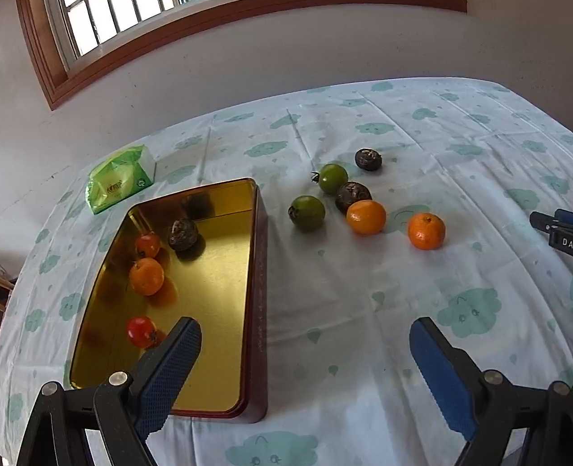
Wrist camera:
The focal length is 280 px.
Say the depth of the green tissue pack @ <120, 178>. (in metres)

0.415 m

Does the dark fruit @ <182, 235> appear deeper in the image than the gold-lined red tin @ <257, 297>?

Yes

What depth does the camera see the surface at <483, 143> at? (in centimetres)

35.8 cm

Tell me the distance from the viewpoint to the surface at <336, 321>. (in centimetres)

21.9 cm

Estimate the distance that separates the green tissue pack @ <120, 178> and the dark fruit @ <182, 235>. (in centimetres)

22.9 cm

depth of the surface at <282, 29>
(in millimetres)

679 mm

